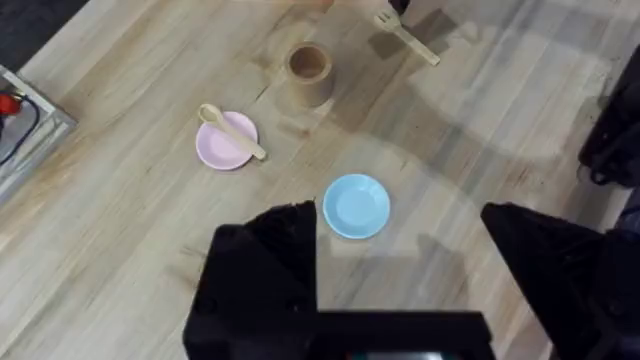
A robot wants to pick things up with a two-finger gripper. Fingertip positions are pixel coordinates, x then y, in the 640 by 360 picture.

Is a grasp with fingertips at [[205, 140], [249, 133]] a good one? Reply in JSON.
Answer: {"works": false, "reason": "too_narrow"}

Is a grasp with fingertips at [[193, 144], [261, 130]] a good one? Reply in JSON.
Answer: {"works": true}

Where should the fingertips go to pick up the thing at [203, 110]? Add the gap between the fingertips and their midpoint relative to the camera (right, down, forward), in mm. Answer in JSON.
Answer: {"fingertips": [[196, 158], [255, 119]], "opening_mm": 90, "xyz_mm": [-118, -58, 470]}

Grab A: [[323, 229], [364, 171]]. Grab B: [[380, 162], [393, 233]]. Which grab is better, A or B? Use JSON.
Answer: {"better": "A", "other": "slips"}

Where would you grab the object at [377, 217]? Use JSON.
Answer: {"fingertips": [[319, 198], [392, 217]]}

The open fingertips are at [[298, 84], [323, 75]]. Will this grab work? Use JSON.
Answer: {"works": false, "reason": "too_narrow"}

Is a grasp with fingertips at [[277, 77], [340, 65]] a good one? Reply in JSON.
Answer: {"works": true}

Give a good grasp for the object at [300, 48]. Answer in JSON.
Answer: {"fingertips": [[279, 80], [341, 72]]}

